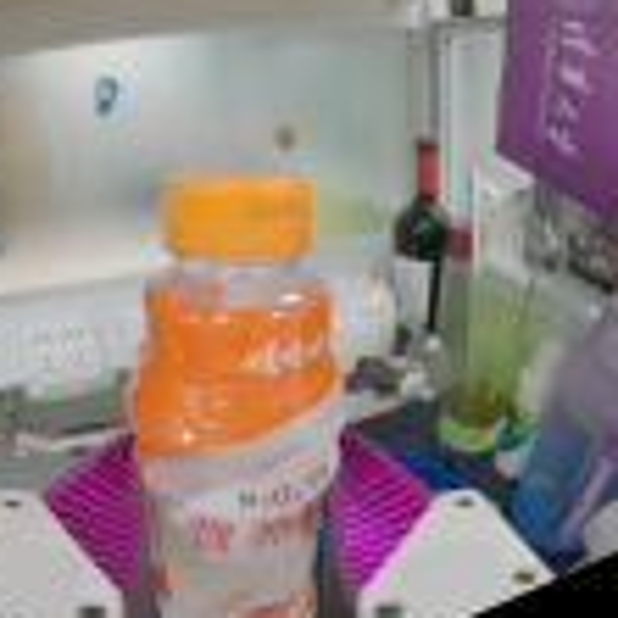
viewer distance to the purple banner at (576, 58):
251 millimetres
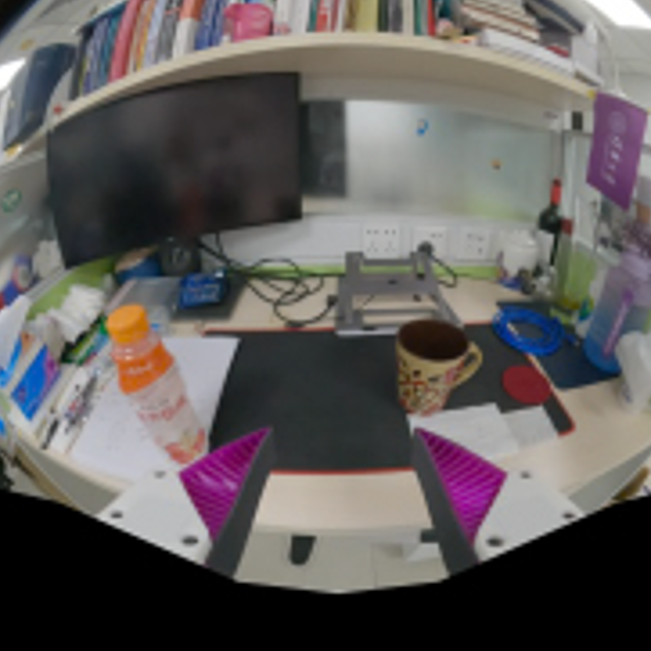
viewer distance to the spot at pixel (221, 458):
112 millimetres
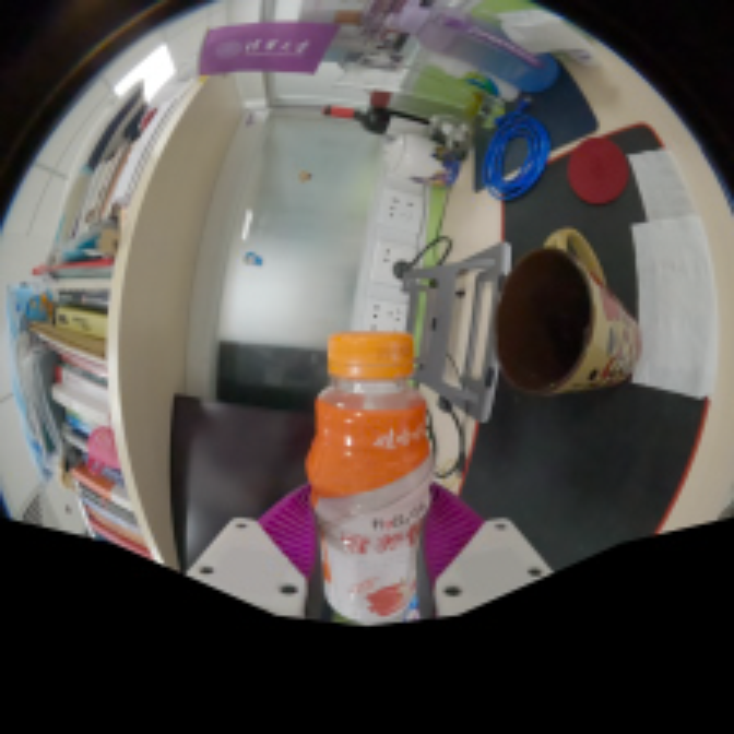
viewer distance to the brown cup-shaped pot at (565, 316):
179 millimetres
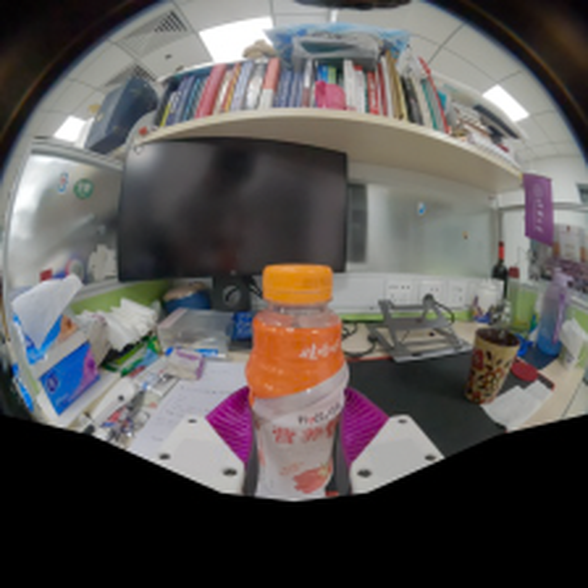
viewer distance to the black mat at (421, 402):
272 millimetres
